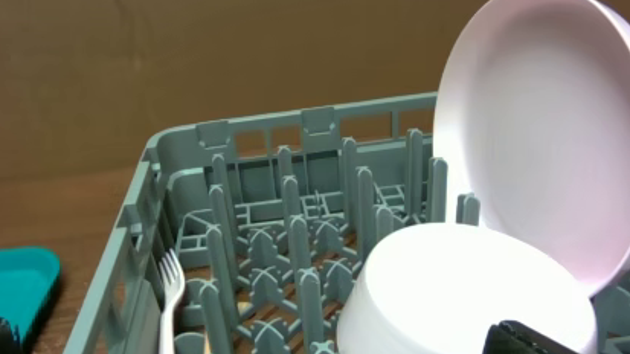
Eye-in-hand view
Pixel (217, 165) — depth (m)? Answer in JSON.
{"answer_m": 0.442}
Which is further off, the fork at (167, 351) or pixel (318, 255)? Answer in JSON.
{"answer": "pixel (318, 255)"}
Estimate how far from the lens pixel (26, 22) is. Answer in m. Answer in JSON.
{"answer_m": 0.525}
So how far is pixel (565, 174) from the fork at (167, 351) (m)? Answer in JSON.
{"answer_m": 0.251}
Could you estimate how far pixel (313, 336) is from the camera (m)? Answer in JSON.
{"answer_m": 0.277}
